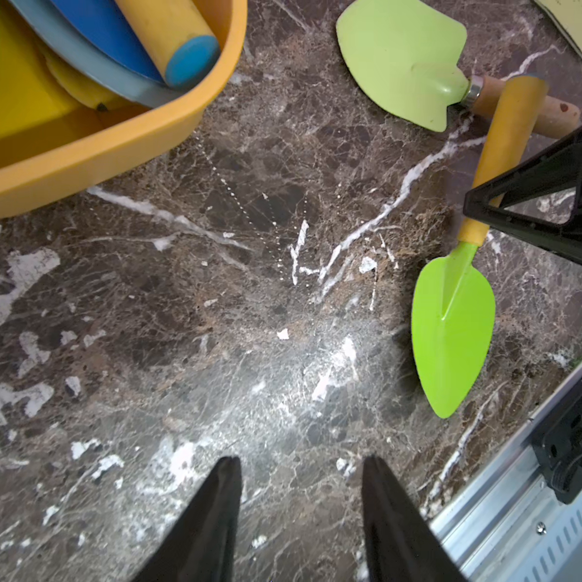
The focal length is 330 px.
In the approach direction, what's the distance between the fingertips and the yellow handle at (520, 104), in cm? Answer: roughly 17.2 centimetres
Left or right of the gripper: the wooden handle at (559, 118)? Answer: right
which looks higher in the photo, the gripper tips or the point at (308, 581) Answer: the gripper tips
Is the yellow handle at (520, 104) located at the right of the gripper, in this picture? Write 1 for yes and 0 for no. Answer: 1
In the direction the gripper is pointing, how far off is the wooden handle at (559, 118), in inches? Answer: roughly 7.9 inches
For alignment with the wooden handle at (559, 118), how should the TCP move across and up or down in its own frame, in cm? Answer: right 18.6 centimetres, then up 8.5 centimetres
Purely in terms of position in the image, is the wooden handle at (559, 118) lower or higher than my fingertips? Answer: higher
